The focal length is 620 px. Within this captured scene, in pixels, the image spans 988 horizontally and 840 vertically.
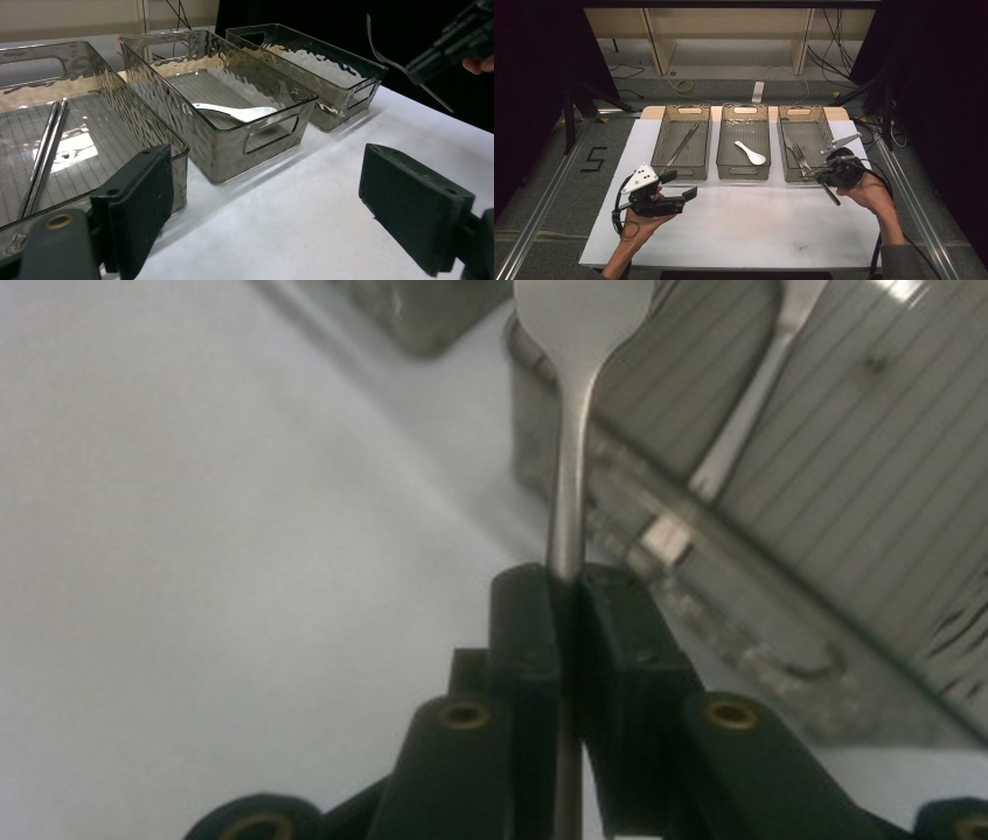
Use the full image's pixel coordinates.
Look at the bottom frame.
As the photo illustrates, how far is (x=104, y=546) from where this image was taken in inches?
8.81

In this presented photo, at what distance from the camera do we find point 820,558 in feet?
0.71

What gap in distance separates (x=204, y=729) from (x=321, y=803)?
0.153 ft

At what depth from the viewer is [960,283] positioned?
0.810ft

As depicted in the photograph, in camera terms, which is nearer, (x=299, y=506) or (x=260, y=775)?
(x=260, y=775)

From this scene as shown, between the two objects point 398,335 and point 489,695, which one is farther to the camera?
point 398,335

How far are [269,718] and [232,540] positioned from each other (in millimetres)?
64

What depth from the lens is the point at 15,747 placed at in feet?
0.67

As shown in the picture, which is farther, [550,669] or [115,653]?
[115,653]

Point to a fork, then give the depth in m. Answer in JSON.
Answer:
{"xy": [575, 401], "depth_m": 0.116}

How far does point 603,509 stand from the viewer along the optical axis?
18.8cm

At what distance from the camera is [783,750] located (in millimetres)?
63

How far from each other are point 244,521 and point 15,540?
8.2 centimetres

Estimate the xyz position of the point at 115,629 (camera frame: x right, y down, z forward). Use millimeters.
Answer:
(-130, 24, 215)

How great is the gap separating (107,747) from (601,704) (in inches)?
7.57

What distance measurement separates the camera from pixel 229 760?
20.2 cm

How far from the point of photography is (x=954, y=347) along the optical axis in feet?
0.78

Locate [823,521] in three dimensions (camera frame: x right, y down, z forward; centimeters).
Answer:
(11.9, -1.4, 22.0)
